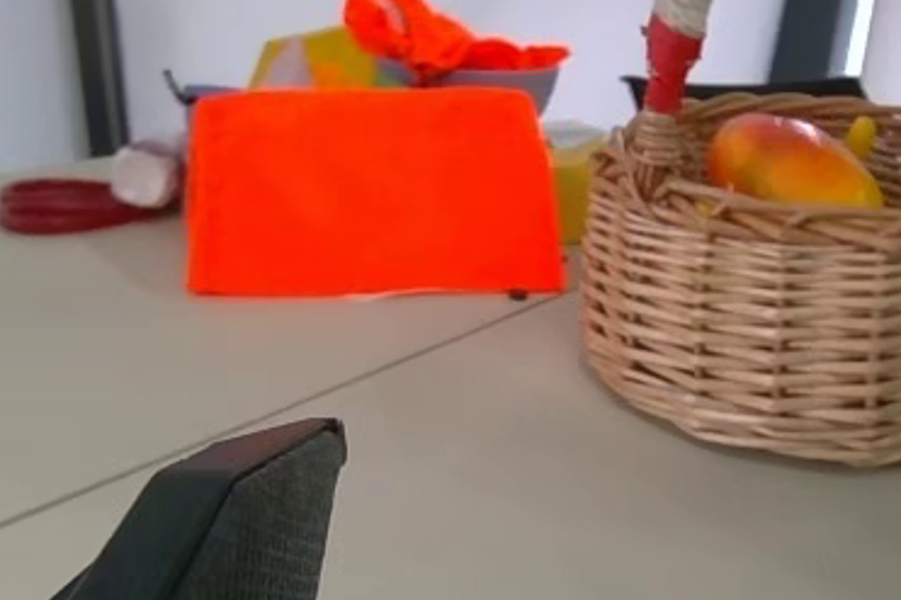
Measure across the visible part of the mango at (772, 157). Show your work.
Real size ≈ 7.1 cm
Edges: (709, 147), (870, 174)
Apparent size = sqrt((870 - 709)^2 + (174 - 147)^2) = 163 px
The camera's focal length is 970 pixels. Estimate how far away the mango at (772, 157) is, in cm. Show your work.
Distance = focal length * real size / apparent size = 970 * 7.1 / 163 = 42.3 cm
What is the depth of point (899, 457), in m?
0.36
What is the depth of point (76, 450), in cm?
33.8
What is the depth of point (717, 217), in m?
0.35
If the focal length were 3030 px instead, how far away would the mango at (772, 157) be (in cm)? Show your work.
Distance = focal length * real size / apparent size = 3030 * 7.1 / 163 = 132.0 cm
